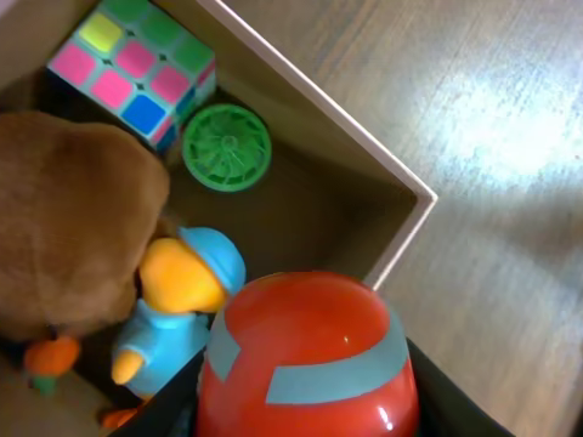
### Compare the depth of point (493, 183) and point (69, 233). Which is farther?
Point (493, 183)

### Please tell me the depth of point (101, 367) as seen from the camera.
Roughly 9.4 inches

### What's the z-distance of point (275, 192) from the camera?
Roughly 10.5 inches

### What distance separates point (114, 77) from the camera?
Roughly 7.8 inches

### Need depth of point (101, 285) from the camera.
Roughly 7.5 inches

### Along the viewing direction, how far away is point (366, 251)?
Roughly 8.0 inches

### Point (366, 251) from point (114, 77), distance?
Roughly 6.0 inches

